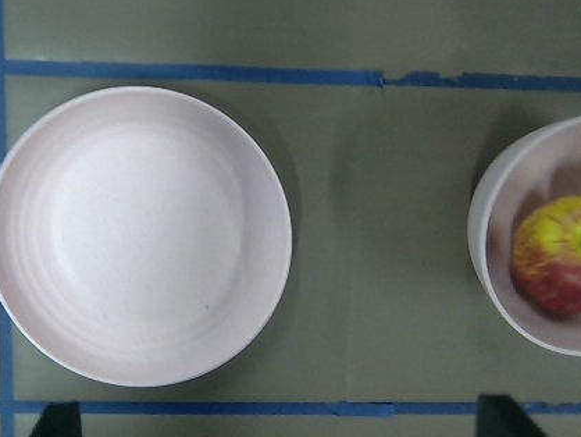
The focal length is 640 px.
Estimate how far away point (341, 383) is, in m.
0.474
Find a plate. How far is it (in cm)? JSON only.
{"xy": [138, 216], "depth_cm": 44.4}
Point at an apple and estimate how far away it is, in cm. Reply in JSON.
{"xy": [576, 258], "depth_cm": 39.7}
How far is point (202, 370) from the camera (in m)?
0.438
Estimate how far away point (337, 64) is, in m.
0.437
